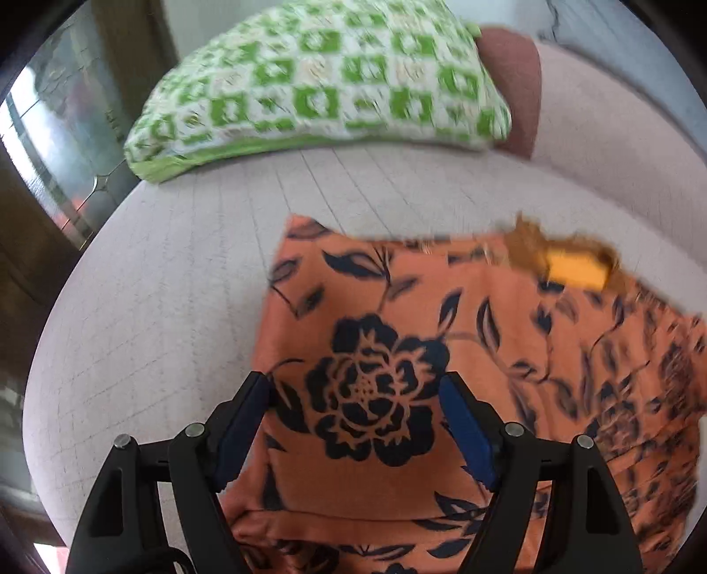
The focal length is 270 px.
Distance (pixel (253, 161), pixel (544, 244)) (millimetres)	338
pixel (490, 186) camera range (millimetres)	243
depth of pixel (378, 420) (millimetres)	131
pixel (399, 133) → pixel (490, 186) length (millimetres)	113
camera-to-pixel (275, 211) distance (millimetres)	242
